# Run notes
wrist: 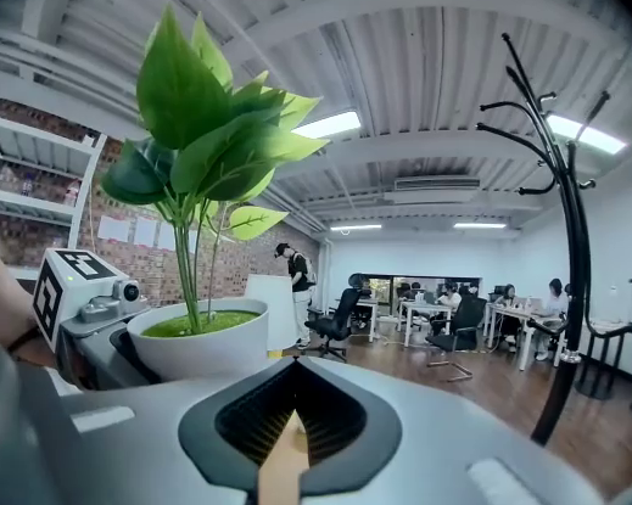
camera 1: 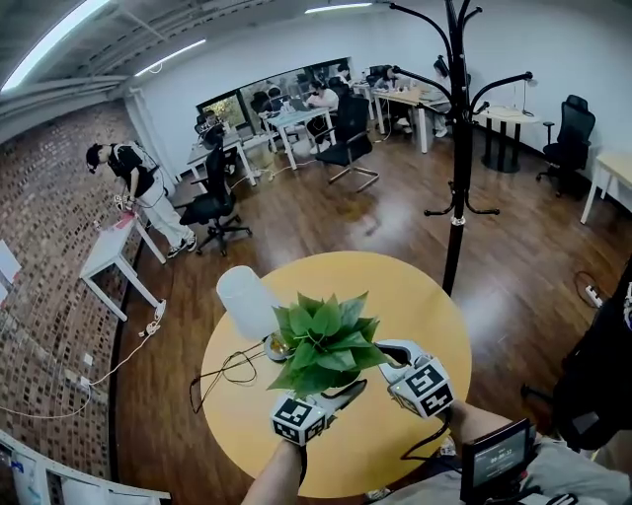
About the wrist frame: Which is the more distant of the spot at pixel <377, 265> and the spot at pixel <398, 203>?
the spot at pixel <377, 265>
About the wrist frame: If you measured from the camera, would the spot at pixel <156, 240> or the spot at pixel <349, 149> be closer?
the spot at pixel <156, 240>
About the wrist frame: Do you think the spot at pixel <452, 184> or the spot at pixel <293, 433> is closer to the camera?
the spot at pixel <293, 433>
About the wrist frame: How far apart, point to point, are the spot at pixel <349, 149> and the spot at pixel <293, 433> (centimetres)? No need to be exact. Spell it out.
two hundred seventy-nine centimetres
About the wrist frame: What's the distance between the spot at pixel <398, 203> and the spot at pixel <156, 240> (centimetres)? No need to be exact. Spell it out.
four hundred one centimetres
